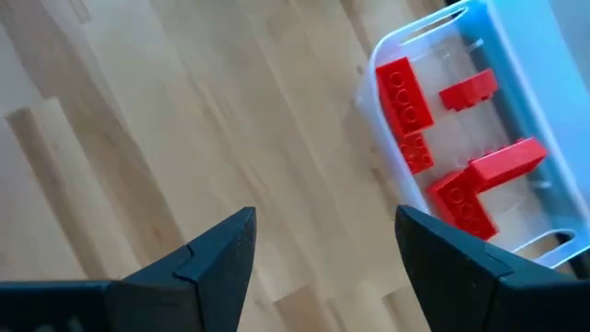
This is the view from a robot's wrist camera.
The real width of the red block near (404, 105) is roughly 4 centimeters.
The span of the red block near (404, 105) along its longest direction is 6 centimeters.
